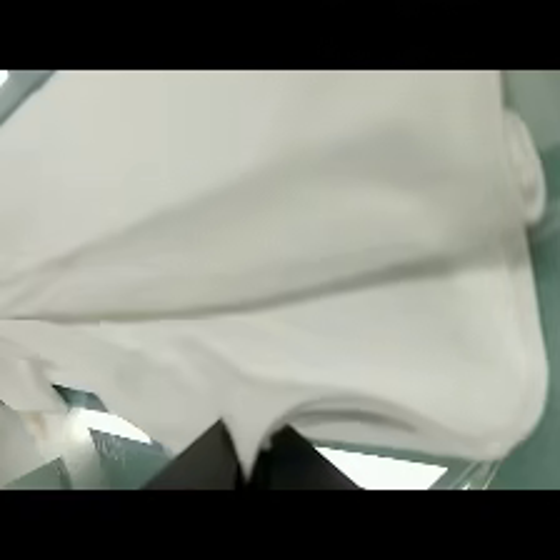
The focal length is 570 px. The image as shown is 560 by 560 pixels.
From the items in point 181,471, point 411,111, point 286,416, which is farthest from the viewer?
point 286,416

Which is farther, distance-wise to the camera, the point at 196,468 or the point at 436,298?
the point at 436,298

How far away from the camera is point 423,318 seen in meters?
0.235

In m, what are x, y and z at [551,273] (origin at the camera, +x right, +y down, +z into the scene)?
(0.102, -0.012, 0.191)

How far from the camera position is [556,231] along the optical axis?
0.184m

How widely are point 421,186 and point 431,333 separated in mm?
62

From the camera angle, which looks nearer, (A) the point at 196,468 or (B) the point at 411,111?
(A) the point at 196,468

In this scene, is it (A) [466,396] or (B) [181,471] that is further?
(A) [466,396]

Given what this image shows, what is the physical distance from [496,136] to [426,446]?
13.2cm

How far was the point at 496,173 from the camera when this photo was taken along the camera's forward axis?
19.1 cm

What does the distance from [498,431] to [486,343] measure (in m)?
0.036

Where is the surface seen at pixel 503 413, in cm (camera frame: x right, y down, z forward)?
(10.0, 3.9, 22.1)

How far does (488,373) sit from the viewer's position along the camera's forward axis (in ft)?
0.725

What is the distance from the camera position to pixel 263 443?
167mm

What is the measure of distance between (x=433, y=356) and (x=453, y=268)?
41mm

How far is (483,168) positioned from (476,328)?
0.201 feet

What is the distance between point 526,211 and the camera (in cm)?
18.9

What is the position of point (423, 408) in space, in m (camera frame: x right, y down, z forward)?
(0.076, 0.041, 0.242)

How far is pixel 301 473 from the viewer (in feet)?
0.454

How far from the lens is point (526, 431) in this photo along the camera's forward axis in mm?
216

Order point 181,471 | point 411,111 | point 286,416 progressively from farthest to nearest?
point 286,416, point 411,111, point 181,471

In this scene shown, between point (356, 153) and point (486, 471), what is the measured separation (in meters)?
0.139

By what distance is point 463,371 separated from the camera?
229mm
